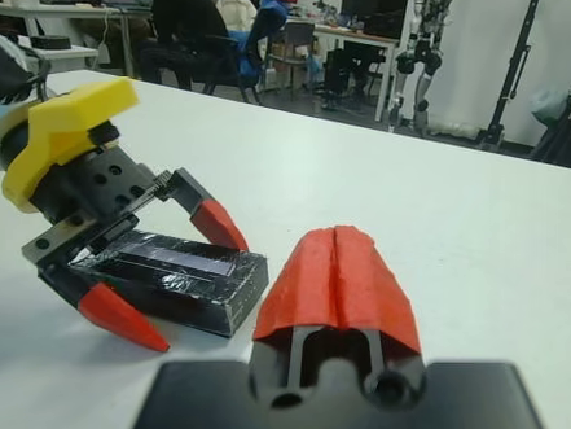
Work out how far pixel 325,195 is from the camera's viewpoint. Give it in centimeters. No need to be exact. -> 41 cm.
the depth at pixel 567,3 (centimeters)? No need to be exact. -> 265 cm.
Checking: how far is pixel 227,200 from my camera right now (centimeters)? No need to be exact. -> 38 cm.
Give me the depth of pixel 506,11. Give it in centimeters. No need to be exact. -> 285 cm.
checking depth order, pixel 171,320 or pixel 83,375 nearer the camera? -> Pixel 83,375.
